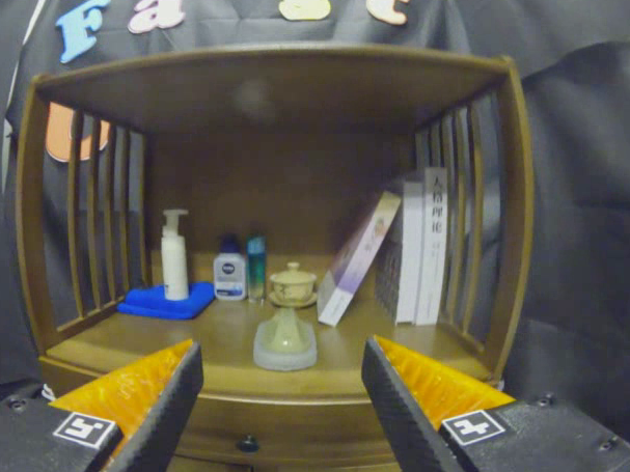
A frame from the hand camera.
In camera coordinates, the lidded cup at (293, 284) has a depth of 0.55 m.
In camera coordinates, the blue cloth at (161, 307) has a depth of 0.49 m.
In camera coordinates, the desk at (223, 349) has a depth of 0.40 m.
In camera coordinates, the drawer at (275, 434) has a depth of 0.29 m.
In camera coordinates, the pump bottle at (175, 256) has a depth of 0.55 m.
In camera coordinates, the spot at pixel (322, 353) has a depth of 0.40 m.
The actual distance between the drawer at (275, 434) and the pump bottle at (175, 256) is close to 0.39 m.
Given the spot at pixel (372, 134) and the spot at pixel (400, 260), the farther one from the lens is the spot at pixel (372, 134).
